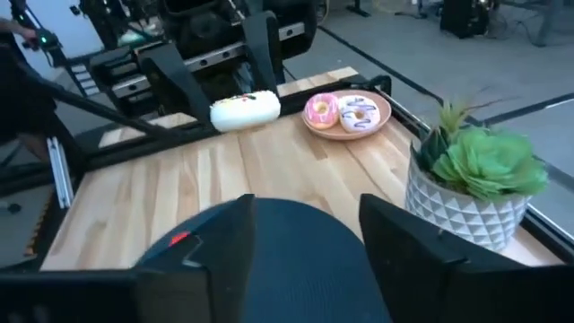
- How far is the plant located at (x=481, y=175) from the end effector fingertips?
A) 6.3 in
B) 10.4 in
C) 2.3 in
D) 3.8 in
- B
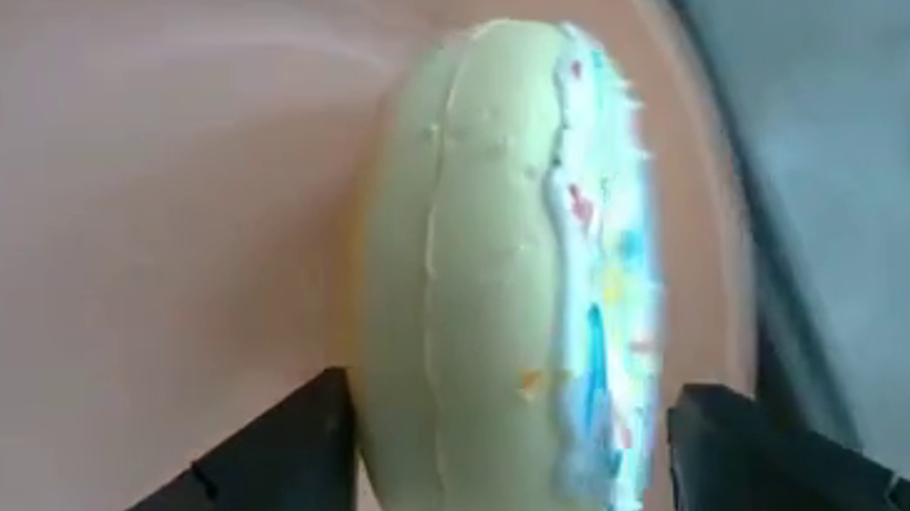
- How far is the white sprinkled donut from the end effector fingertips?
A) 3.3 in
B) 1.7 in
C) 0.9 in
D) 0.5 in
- C
